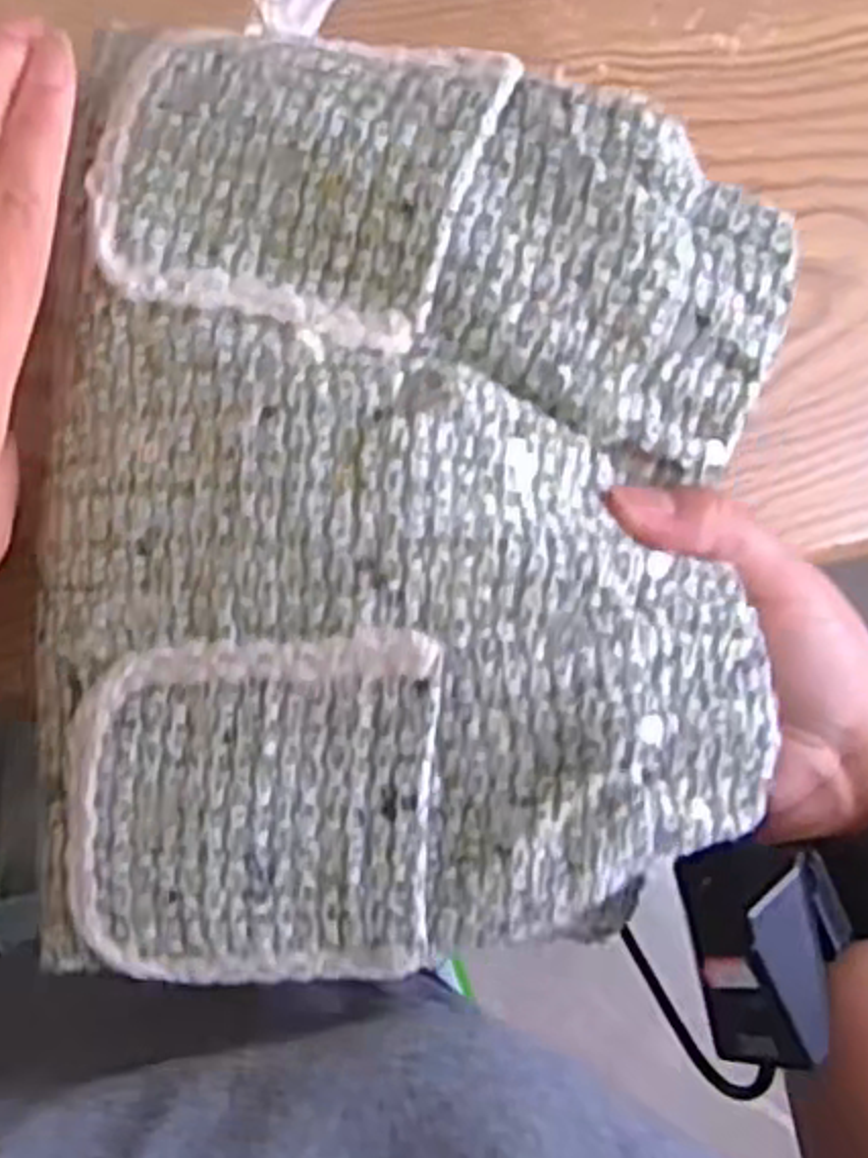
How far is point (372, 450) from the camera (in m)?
0.288
